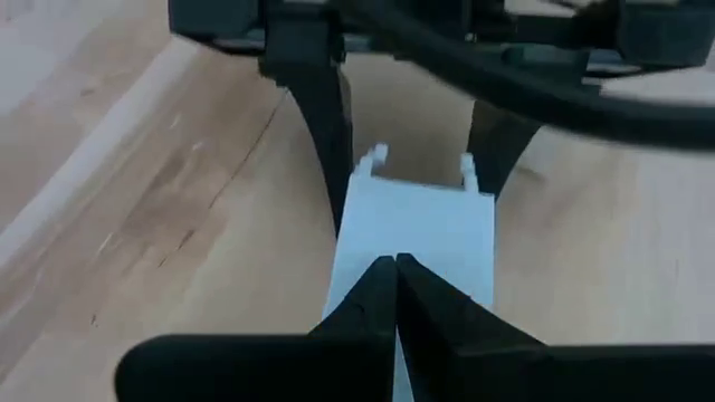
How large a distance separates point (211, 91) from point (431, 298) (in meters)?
0.17

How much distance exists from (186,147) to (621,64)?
0.18m

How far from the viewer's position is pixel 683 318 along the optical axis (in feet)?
0.51

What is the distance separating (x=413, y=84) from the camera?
19.7cm

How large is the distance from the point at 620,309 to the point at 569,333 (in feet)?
0.09

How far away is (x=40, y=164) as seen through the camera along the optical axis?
0.17m

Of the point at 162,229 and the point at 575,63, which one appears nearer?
the point at 575,63

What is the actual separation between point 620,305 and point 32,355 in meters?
0.24

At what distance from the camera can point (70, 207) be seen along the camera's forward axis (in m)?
0.16

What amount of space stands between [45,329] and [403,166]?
6.51 inches

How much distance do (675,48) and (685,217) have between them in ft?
0.34

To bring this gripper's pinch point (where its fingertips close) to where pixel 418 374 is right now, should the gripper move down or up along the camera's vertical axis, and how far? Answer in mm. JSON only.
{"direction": "down", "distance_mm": 19}

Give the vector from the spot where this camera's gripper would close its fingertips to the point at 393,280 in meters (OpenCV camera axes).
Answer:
(-0.002, 0.000, -0.024)

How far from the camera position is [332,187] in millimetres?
146

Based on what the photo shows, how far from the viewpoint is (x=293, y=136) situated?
0.594 ft

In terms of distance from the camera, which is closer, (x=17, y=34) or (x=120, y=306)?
(x=120, y=306)

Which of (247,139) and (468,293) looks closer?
(468,293)

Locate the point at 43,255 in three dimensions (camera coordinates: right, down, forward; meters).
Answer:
(-0.136, 0.023, 0.154)

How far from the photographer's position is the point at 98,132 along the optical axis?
0.18 metres

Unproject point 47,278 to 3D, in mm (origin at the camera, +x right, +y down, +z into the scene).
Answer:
(-131, 32, 150)

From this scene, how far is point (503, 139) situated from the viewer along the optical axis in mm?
141

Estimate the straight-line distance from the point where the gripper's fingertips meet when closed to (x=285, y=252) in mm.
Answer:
65

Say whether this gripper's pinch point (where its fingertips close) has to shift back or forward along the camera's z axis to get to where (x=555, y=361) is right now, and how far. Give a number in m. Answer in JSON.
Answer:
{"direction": "back", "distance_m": 0.074}

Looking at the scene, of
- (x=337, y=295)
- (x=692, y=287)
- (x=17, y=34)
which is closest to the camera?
(x=337, y=295)

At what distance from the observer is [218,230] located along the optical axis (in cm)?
16.1

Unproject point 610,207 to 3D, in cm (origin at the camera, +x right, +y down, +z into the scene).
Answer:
(12.2, 0.2, 17.4)

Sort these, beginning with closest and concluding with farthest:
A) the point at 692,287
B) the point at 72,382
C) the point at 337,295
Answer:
1. the point at 337,295
2. the point at 72,382
3. the point at 692,287
